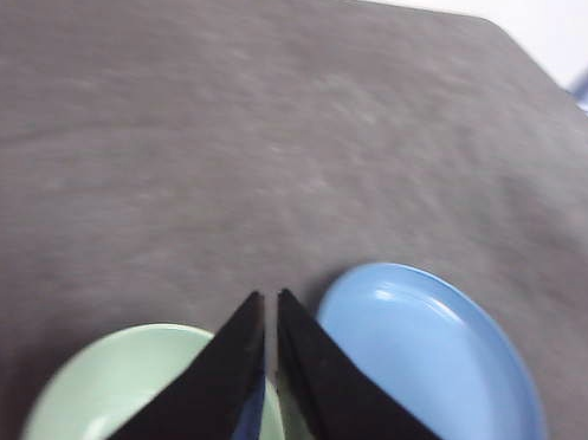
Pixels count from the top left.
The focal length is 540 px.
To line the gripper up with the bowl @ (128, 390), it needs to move 86 mm to the left.
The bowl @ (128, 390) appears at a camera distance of 320 mm.
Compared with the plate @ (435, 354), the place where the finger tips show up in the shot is higher.
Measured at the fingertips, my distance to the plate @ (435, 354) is 378 mm.
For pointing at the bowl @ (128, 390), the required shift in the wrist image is down.
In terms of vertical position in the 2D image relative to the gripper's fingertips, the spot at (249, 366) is further down.
